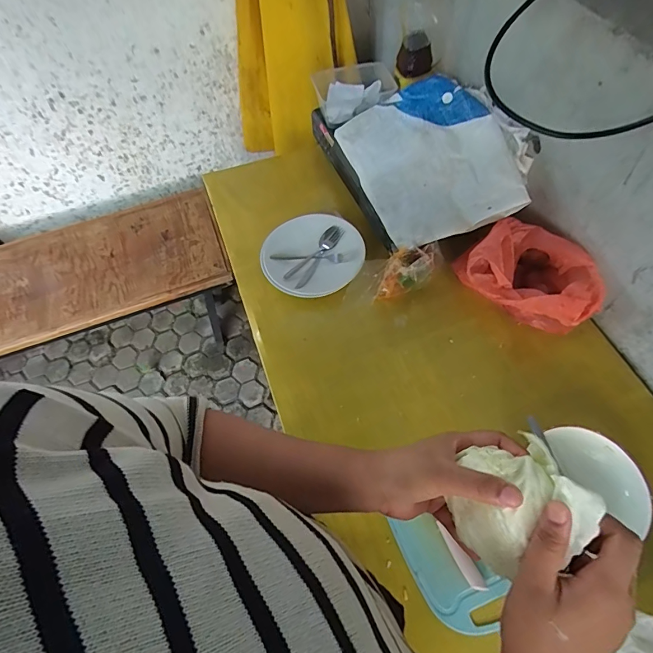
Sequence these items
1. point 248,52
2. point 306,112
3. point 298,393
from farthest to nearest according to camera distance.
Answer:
point 306,112
point 248,52
point 298,393

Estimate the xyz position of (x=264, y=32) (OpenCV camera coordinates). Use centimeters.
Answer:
(-15.5, -73.6, 103.7)

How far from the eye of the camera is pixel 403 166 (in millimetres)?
802

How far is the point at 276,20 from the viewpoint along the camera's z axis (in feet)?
3.34

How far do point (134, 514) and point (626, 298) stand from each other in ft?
2.58

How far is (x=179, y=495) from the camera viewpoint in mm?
225

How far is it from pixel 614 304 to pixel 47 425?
825 mm

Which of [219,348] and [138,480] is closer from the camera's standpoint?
[138,480]

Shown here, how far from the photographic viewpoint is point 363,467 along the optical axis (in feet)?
1.14

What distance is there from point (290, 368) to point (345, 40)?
89.4 centimetres

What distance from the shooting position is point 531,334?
2.479 feet

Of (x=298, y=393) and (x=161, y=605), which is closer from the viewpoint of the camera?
(x=161, y=605)

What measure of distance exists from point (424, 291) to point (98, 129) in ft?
3.40

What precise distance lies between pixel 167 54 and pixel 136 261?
0.55 m

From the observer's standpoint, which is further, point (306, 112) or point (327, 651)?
point (306, 112)

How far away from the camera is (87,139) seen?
1.19m

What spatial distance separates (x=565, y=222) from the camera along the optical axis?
0.76 meters

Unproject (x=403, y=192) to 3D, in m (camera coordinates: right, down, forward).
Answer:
(0.147, -0.255, 0.788)

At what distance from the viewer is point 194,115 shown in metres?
1.23

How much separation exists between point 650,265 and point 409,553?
56.2 centimetres

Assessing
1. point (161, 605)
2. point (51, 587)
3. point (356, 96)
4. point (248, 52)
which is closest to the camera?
point (51, 587)

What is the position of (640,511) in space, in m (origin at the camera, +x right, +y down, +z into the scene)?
(0.417, 0.245, 0.549)

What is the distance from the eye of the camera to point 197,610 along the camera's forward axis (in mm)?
190
